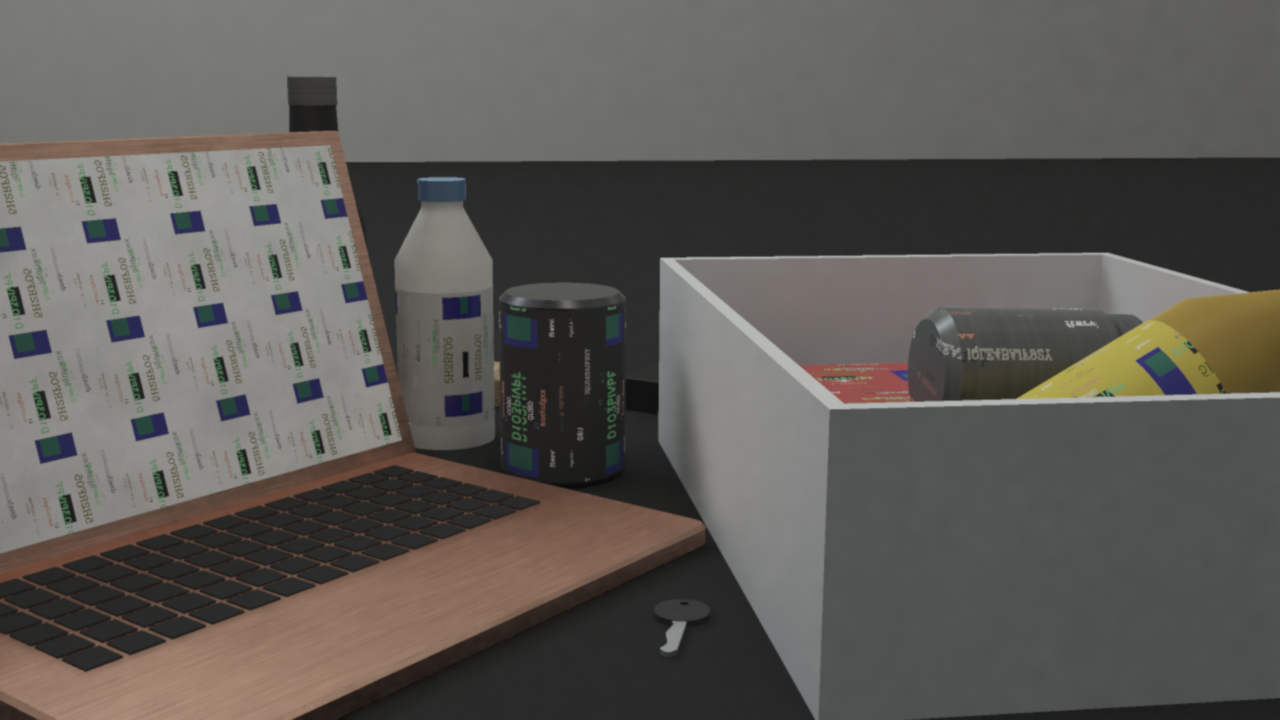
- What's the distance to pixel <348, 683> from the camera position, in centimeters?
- Pixel <348, 683> lies at roughly 51.1 cm from the camera.
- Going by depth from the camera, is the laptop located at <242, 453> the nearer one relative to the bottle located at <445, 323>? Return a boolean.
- true
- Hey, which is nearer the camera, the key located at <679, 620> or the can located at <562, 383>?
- Weighing the key located at <679, 620> against the can located at <562, 383> for camera distance, the nearer is the key.
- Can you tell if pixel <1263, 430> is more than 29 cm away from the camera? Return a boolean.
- true
